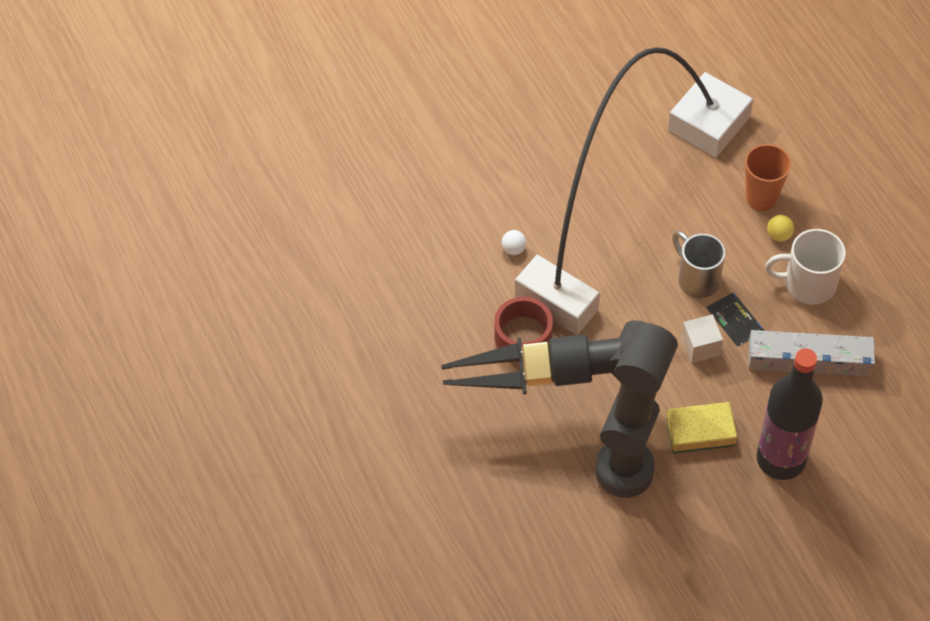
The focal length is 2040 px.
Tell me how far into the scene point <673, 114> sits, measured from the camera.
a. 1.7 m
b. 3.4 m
b
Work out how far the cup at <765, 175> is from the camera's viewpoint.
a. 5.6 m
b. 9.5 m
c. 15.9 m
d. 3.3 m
d
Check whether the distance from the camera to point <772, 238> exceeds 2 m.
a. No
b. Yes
b
